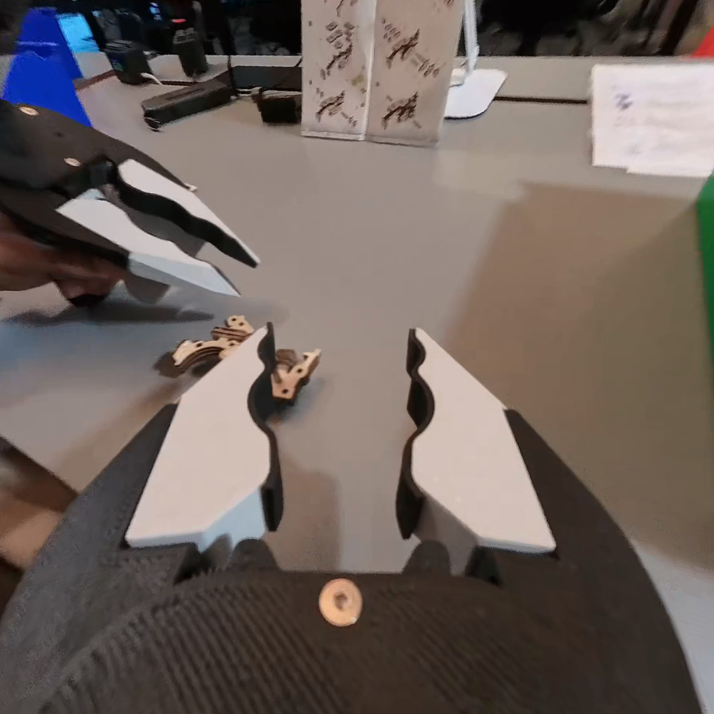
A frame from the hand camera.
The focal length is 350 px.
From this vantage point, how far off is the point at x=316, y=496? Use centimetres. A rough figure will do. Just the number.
18
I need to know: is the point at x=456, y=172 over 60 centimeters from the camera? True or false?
False.
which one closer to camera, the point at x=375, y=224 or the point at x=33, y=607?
point at x=33, y=607
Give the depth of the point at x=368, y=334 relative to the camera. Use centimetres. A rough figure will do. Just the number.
24
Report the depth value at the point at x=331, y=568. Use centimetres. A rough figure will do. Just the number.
16
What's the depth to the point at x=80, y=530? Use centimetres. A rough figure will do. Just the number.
6
